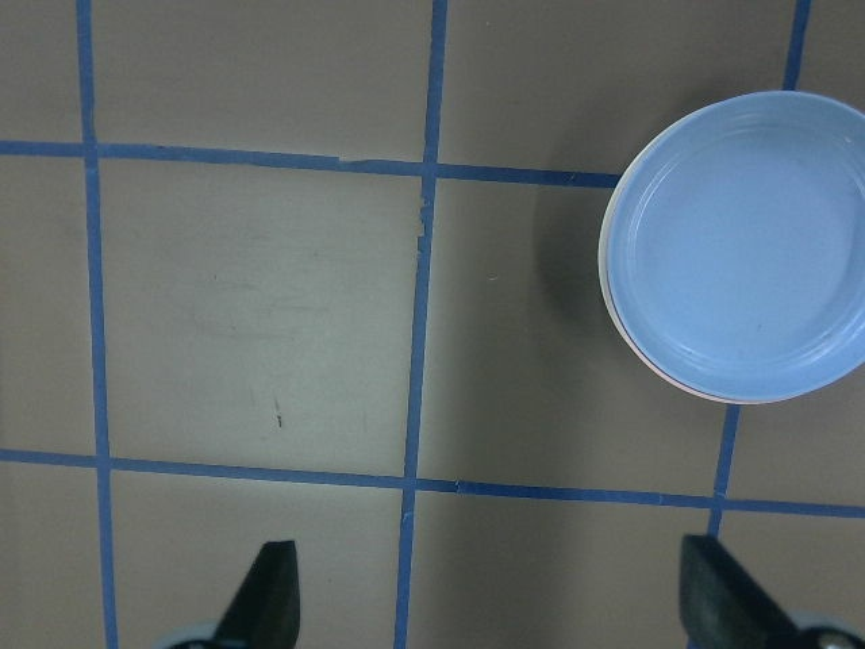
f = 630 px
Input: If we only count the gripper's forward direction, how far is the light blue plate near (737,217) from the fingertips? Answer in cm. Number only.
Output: 29.0
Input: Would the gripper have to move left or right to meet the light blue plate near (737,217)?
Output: right
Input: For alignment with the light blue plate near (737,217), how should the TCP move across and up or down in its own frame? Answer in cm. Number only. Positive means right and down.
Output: [19.9, -10.4]
